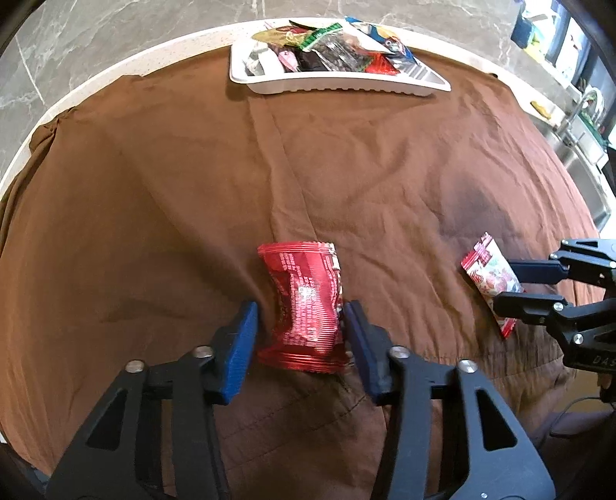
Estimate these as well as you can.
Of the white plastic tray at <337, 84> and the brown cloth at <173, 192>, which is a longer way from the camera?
white plastic tray
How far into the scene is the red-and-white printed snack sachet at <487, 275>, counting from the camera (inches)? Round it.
6
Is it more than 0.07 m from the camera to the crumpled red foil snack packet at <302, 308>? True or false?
True
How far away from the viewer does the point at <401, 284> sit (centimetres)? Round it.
15
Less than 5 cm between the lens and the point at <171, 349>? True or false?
False
